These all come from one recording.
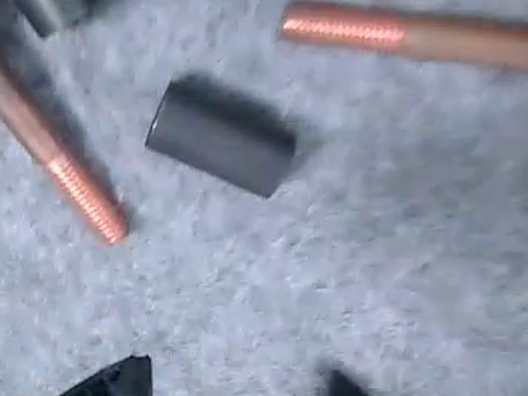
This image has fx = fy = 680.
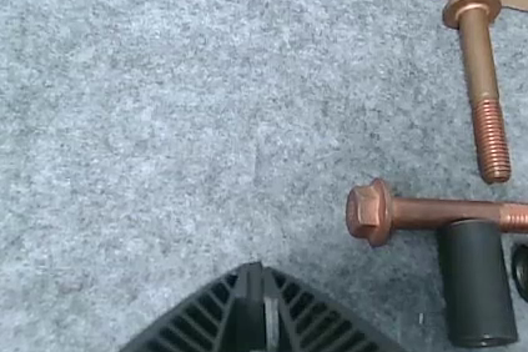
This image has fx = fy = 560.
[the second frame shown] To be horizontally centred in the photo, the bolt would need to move left.
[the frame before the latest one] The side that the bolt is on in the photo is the left.
